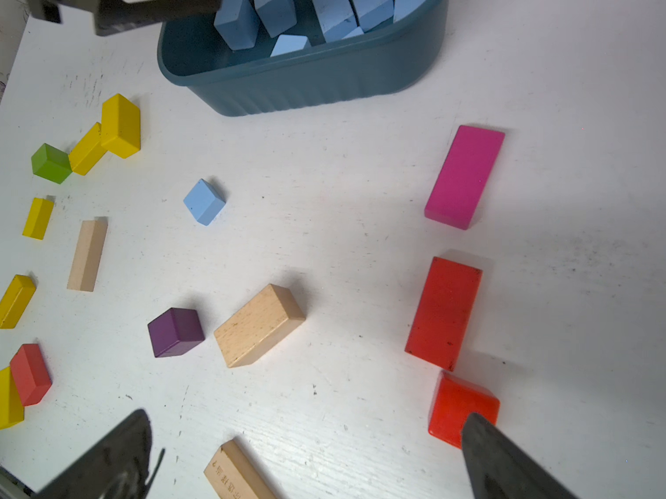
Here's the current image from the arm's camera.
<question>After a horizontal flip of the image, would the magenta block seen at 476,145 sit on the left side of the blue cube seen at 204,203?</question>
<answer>yes</answer>
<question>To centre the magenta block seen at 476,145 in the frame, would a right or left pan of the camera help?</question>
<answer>right</answer>
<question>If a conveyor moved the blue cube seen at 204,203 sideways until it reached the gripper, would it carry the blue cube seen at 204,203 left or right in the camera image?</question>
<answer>right</answer>
